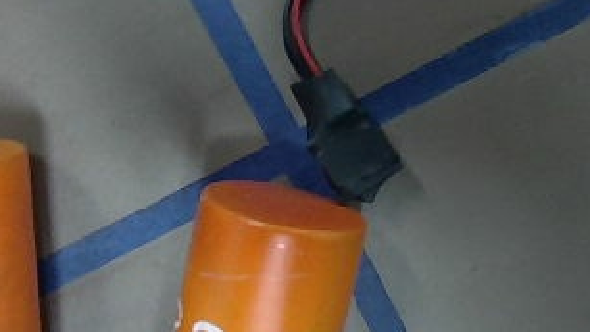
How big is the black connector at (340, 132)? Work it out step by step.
Actual size ~ 3.7 cm
Endpoints: (306, 79), (378, 190)
Apparent size = sqrt((378 - 306)**2 + (190 - 79)**2) = 132 px
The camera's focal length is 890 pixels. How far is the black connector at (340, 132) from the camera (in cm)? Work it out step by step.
Distance from the camera = focal length * actual size / apparent size = 890 * 3.7 / 132 = 24.9 cm
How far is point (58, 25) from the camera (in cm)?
25.2
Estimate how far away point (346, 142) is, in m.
0.248
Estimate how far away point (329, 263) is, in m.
0.217
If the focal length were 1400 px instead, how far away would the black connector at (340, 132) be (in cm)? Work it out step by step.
Distance from the camera = focal length * actual size / apparent size = 1400 * 3.7 / 132 = 39.2 cm
